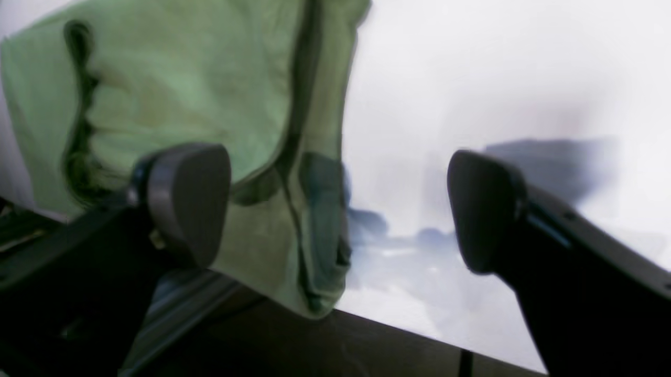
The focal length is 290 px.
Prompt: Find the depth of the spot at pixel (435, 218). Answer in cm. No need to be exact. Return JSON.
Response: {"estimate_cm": 15}

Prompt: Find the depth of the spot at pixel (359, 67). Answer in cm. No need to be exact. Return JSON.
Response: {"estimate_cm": 15}

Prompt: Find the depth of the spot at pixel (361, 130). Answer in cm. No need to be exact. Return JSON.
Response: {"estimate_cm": 16}

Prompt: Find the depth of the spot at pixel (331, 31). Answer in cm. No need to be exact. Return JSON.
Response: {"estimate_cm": 14}

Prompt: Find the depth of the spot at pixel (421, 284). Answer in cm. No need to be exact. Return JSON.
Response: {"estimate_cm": 17}

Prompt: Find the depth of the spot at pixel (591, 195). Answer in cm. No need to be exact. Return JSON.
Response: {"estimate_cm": 12}

